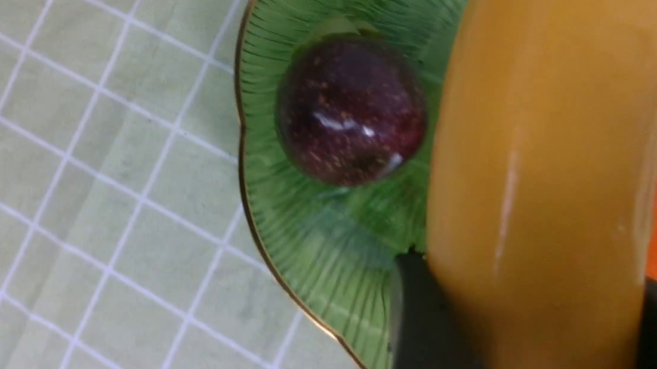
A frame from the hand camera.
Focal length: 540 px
### 10 cm of clearance, enough for the mangosteen seen at [350, 113]?
1: No
2: Yes
2: Yes

### Need depth of the mangosteen seen at [350, 113] from the camera.
1: 66.9 cm
2: 36.7 cm
3: 11.1 cm
4: 20.2 cm
4: 20.2 cm

